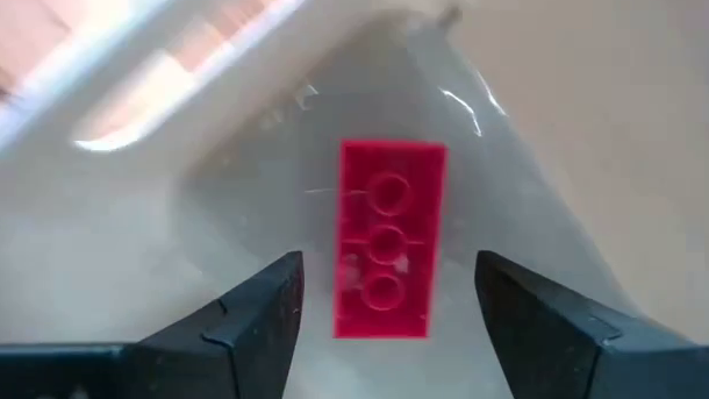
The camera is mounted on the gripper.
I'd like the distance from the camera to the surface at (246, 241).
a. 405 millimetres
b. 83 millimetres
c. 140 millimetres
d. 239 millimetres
c

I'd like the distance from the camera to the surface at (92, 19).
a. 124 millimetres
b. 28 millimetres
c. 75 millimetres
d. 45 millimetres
a

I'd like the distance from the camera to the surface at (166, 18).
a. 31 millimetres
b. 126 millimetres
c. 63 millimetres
b

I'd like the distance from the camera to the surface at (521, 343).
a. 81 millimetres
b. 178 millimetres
a

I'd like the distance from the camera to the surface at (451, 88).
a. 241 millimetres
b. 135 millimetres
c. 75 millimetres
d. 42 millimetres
b

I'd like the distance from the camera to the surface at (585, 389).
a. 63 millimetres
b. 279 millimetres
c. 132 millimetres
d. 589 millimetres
a

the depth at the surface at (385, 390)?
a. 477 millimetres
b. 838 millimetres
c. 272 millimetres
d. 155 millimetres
d

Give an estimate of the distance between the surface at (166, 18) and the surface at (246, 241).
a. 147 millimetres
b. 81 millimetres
b

